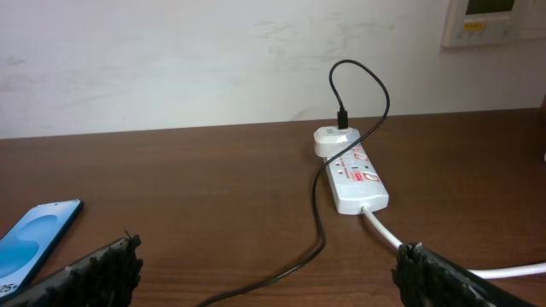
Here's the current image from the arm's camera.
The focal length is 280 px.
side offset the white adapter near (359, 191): right by 0.111 meters
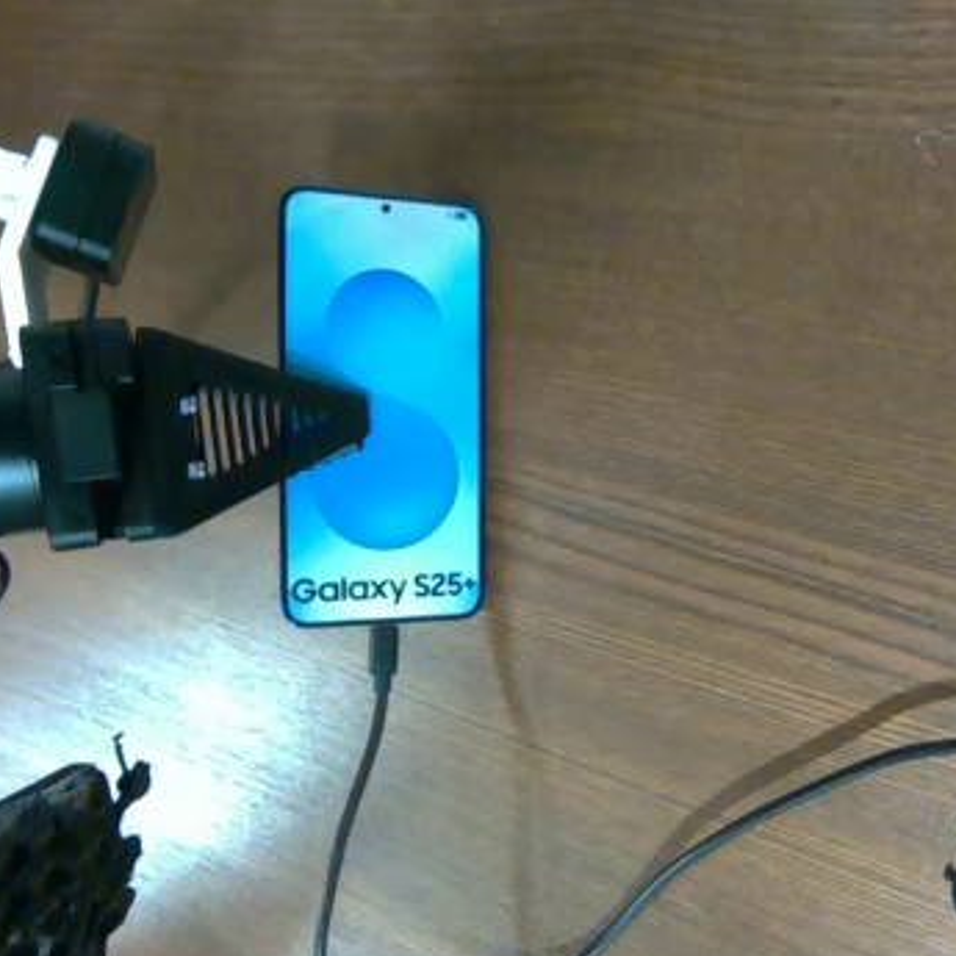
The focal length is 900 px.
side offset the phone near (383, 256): left by 0.065 meters
